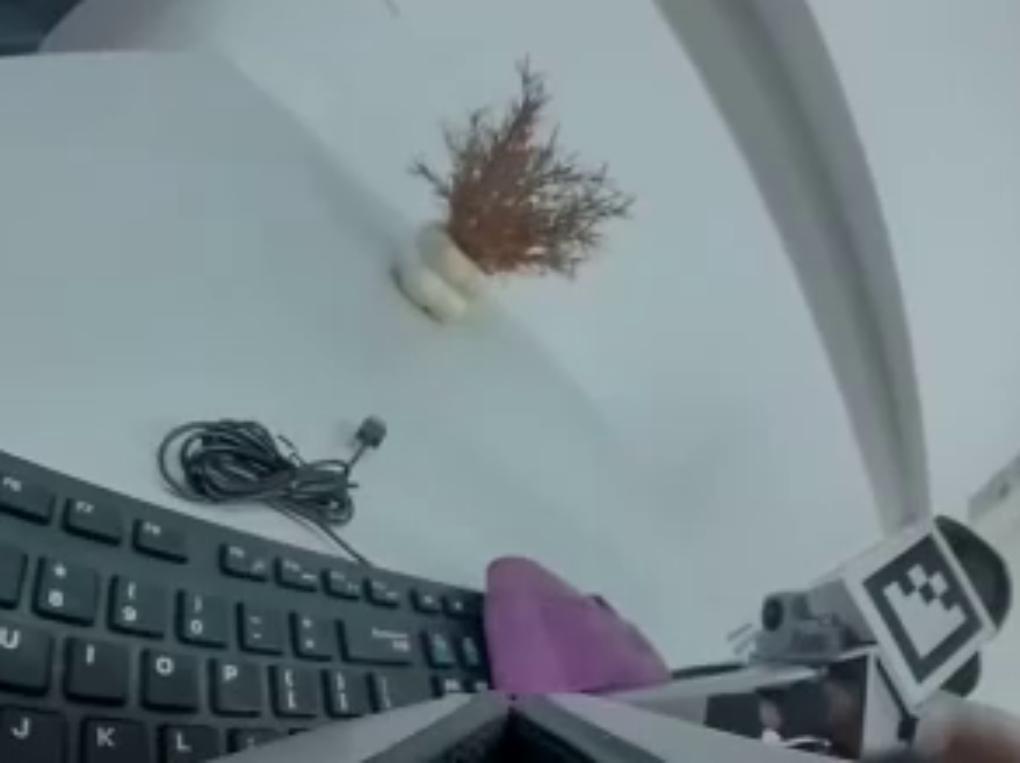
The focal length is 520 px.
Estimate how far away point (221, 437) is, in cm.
18.3
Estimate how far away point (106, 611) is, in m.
0.109
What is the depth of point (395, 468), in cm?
30.6
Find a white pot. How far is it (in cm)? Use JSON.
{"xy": [433, 273], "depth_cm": 56.4}
